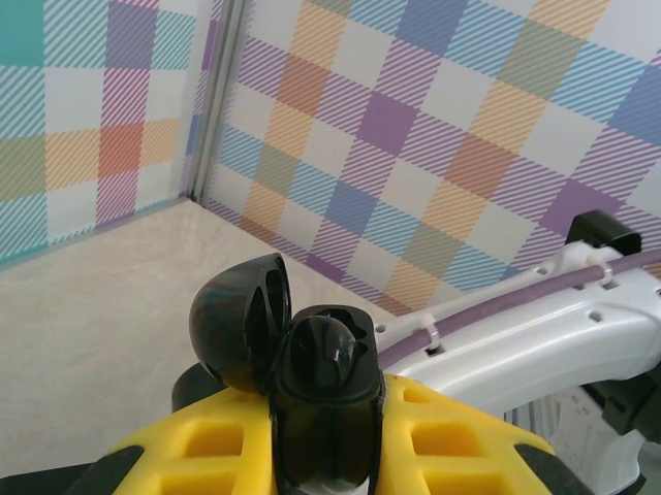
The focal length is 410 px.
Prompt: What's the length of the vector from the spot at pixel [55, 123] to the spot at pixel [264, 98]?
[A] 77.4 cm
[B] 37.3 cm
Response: [B]

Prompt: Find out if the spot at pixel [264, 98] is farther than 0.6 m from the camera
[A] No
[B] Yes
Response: [B]

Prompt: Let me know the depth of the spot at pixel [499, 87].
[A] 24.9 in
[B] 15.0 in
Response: [A]

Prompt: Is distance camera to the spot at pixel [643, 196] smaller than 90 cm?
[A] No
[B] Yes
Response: [B]

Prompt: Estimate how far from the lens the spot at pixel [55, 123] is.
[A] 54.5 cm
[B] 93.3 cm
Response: [A]

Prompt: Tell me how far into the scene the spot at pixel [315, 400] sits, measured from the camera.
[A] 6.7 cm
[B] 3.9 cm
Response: [A]

